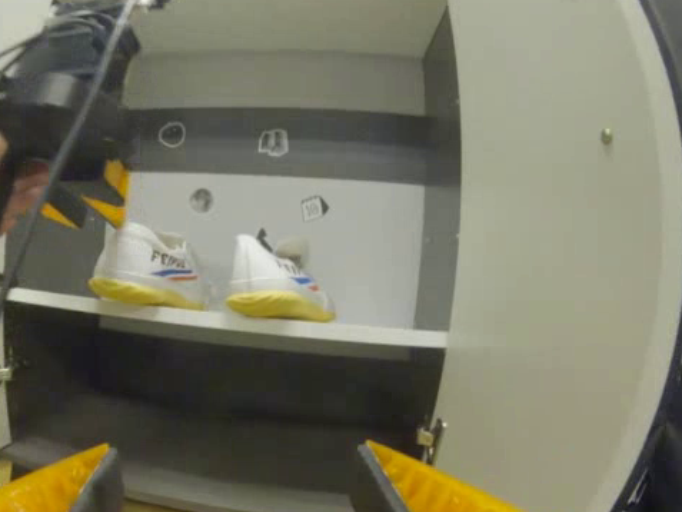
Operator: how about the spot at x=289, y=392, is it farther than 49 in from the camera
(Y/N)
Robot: N.
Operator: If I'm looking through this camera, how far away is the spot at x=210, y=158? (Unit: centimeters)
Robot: Approximately 66.9 cm.
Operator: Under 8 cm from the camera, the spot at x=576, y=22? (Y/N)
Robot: N.
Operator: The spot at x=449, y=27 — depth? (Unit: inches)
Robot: It's about 18.9 in away.
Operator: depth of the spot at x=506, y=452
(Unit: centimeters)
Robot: Depth: 23.7 cm.
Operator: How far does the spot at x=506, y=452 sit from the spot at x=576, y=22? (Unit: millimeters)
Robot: I'd say 265 mm.
